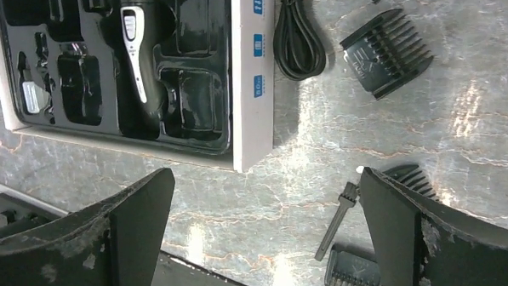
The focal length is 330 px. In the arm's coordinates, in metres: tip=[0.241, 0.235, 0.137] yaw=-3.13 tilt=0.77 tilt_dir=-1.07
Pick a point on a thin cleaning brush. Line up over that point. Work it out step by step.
Thin cleaning brush: at (333, 220)
Going straight down, the gripper lands at: (334, 125)
Gap right in the picture ≈ 0.002 m
Gap up in the picture ≈ -0.079 m
Picture right, in the arm's axes = (cos(yaw), sin(yaw)) = (cos(-3.13), sin(-3.13)) = (-1.000, -0.012)
Picture up, in the arm's axes = (-sin(yaw), cos(yaw)) = (0.012, -1.000)
Move = gap right * picture right + gap up * picture up = 0.002 * (-1.000, -0.012) + (-0.079) * (0.012, -1.000) = (-0.003, 0.079) m
Goal = tip + move = (0.241, 0.235) + (-0.003, 0.079) = (0.238, 0.314) m
Distance to move = sqrt((-0.003)^2 + 0.079^2) = 0.079 m
Lined up before the move (within 0.02 m)? 0.079 >= 0.02, so no
